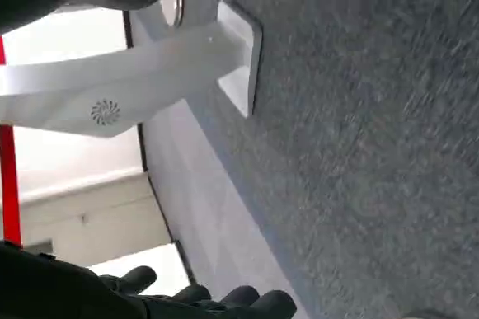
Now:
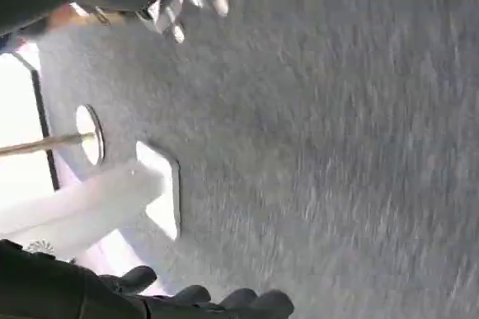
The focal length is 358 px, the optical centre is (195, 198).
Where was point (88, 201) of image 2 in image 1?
[159, 64]
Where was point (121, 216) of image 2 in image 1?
[191, 85]
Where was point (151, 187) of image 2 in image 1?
[228, 57]
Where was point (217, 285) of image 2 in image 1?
[279, 177]
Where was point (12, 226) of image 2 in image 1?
[82, 79]
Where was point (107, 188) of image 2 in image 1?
[180, 52]
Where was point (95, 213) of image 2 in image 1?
[164, 77]
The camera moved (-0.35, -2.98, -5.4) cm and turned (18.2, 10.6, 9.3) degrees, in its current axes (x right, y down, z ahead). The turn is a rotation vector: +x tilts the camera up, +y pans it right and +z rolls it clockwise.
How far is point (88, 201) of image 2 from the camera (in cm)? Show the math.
In image 1: (159, 64)
Lens distortion: small
With the camera's turn undone = (159, 64) rotated by (-18.2, -10.6, -9.3) degrees = (82, 193)
Disparity in y = 193 - 201 = -8 px, too small to triangulate
Depth by eye ≈ 120.4 cm
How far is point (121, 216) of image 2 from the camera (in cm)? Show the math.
In image 1: (191, 85)
Lens distortion: small
With the camera's turn undone = (191, 85) rotated by (-18.2, -10.6, -9.3) degrees = (117, 208)
Disparity in y = 208 - 216 = -8 px, too small to triangulate
Depth by eye ≈ 125.9 cm
